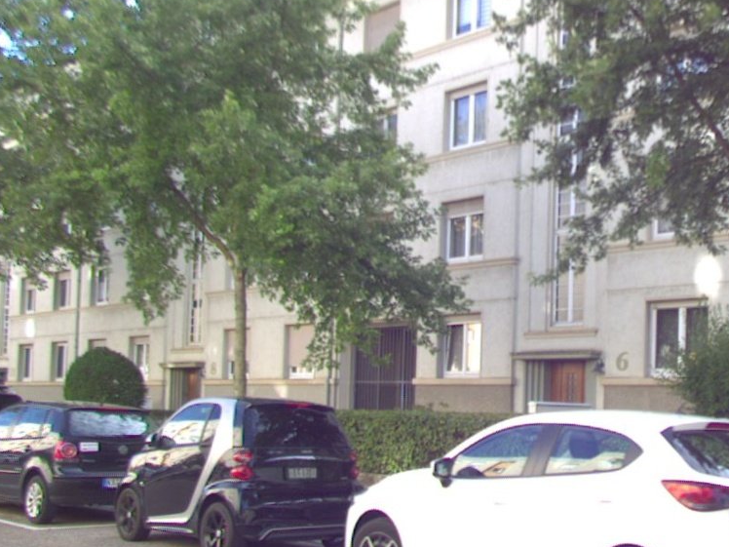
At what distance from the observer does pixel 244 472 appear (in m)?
8.82

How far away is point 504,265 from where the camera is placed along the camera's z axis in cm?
2455

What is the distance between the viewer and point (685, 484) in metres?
5.34

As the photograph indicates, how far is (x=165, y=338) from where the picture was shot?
124 ft

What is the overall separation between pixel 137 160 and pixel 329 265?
13.8ft

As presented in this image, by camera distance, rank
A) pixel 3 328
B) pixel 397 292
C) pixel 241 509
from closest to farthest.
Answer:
pixel 241 509, pixel 397 292, pixel 3 328

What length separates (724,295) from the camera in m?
19.6

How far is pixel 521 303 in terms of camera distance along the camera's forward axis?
24149 millimetres

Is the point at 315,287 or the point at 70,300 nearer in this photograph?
the point at 315,287

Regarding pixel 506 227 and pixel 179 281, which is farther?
pixel 506 227

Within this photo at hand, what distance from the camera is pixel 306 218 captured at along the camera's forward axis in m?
15.7

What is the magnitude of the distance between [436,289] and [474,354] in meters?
7.69

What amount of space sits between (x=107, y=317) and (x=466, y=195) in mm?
20345

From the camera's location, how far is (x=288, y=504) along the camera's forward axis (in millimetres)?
9146

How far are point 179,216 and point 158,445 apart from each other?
854 cm

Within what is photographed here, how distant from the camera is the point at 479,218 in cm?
2641

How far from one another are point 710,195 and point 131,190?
36.5 ft

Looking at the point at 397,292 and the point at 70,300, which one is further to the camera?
the point at 70,300

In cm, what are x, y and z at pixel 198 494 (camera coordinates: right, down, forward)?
(-156, 206, 954)

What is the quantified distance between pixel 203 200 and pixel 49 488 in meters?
9.31

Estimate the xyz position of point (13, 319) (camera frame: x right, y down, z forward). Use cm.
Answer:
(-1606, 222, 4866)

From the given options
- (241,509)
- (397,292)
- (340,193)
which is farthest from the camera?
(397,292)

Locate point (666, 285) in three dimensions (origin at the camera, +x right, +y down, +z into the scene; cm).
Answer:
(661, 21, 2068)
